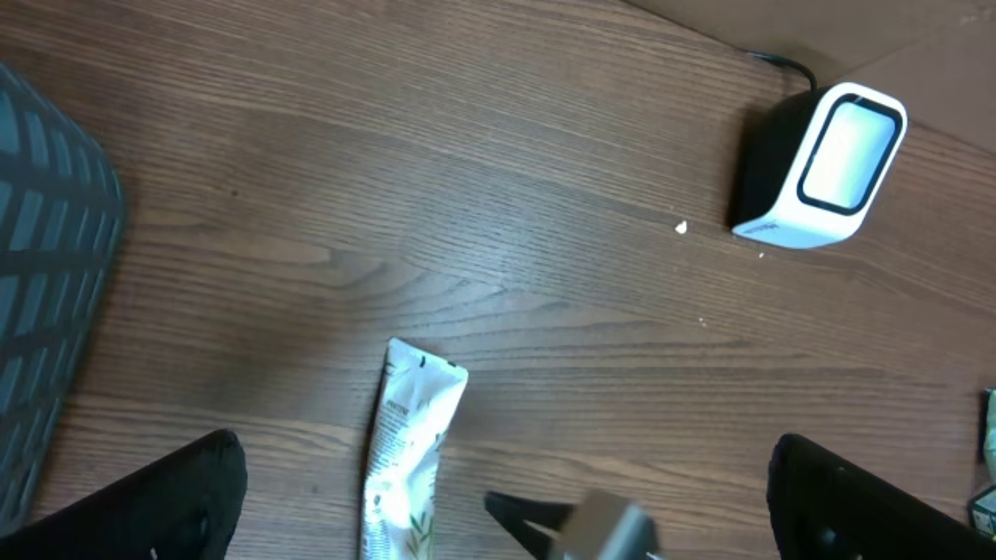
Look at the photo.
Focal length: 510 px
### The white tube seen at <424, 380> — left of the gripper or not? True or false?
True

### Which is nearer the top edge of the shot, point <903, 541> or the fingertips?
The fingertips

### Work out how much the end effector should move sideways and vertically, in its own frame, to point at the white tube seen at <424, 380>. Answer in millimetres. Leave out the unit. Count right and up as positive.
[-51, -135]

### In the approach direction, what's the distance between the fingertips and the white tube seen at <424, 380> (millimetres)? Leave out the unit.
203

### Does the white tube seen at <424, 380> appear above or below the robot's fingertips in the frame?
Above

